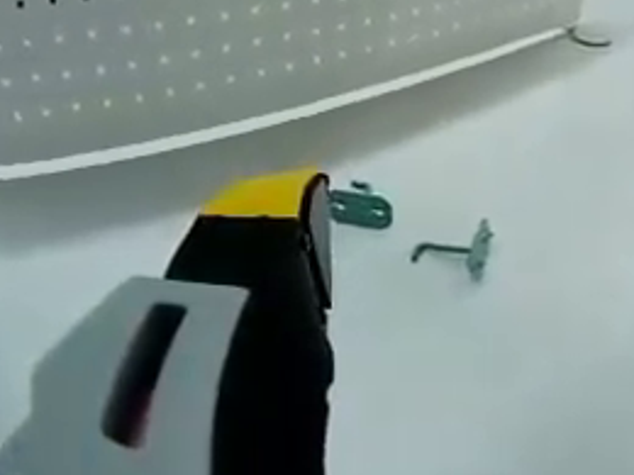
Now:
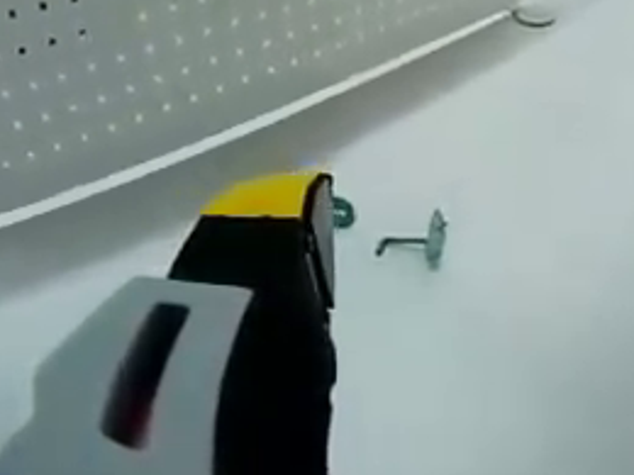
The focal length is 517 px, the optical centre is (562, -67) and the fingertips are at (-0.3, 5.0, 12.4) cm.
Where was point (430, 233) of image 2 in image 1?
[474, 243]
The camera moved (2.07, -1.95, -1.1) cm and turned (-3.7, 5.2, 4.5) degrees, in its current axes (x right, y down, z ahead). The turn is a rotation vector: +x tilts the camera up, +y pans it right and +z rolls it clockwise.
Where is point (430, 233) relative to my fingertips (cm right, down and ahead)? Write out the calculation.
In image 1: (474, 243)
Lens distortion: too large to triangulate
Estimated depth ~ 27.5 cm
Right of the camera ~ -8.2 cm
Down from the camera ~ 18.6 cm
From the fingertips = (right, down, depth) - fingertips = (-8.2, 18.6, 27.5) - (-0.3, 5.0, 12.4) = (-7.9, 13.6, 15.1) cm
Would closing now pinch that exact spot? no
